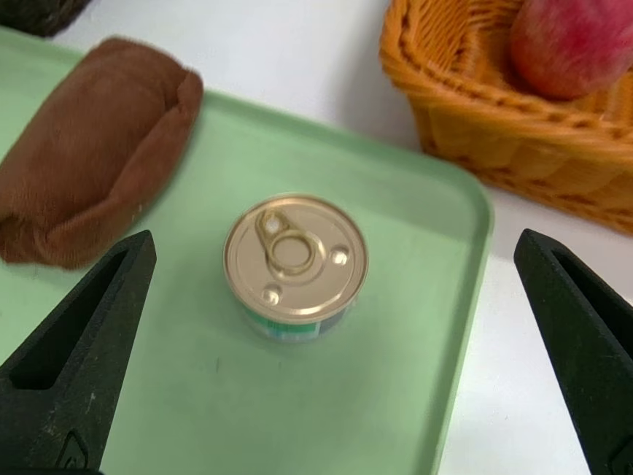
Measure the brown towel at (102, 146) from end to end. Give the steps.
Real span: about 13.3 cm
Endpoints: (20, 262), (167, 56)
Span in the image = sqrt((167 - 20)^2 + (262 - 56)^2) = 253 px
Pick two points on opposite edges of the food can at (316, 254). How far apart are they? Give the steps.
Real span: about 6.5 cm
Endpoints: (237, 298), (360, 231)
Span in the image = sqrt((360 - 237)^2 + (298 - 231)^2) = 140 px
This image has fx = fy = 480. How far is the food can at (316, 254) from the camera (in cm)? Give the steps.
Distance = focal length * real span / span in the image = 480 * 6.5 / 140 = 22.3 cm
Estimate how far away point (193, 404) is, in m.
0.222
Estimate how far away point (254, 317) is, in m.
0.217
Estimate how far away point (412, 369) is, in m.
0.232
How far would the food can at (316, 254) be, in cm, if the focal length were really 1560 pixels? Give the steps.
Distance = focal length * real span / span in the image = 1560 * 6.5 / 140 = 72.4 cm
